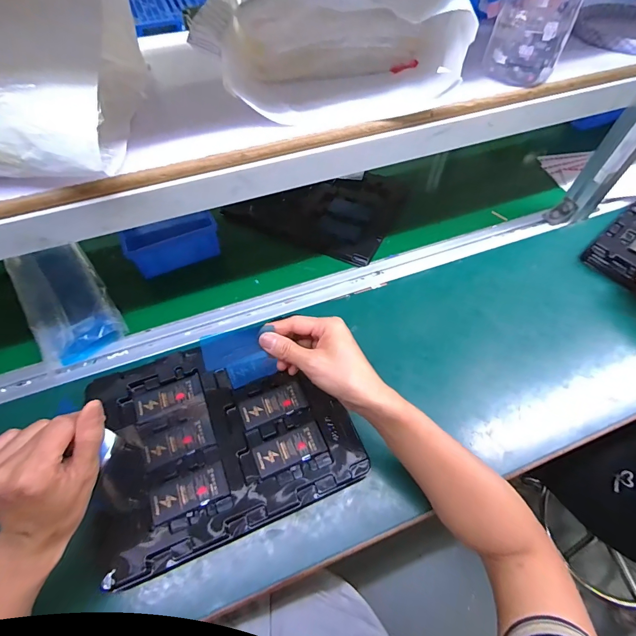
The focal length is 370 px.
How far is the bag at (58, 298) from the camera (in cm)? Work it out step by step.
Endpoints: (45, 250), (90, 357)
Physical size ≈ 17.0 cm
Apparent size = √((90 − 45)² + (357 − 250)²) = 116 px
Distance from the camera = focal length × physical size / apparent size = 370 × 17.0 / 116 = 54.2 cm
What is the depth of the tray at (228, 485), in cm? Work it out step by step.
Endpoints: (100, 587), (370, 461)
Physical size ≈ 33.8 cm
Apparent size = √((370 − 100)² + (587 − 461)²) = 298 px
Distance from the camera = focal length × physical size / apparent size = 370 × 33.8 / 298 = 42.0 cm
